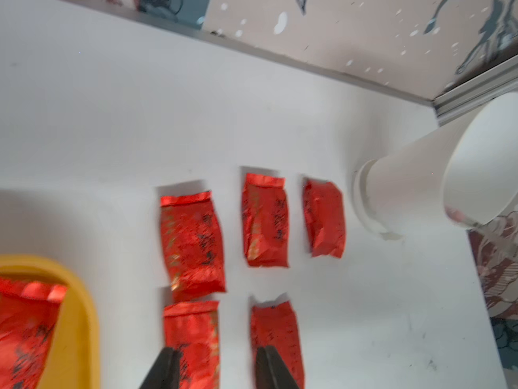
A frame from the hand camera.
Can you tell how far the white cup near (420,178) is from the camera? Use mm. A rough figure will do. Don't use digits.

Three hundred ten millimetres

Tell me the sideways offset of the white cup relative to the end effector. Use mm. A rough figure will do. Don't use digits.

Two hundred thirty-three millimetres to the right

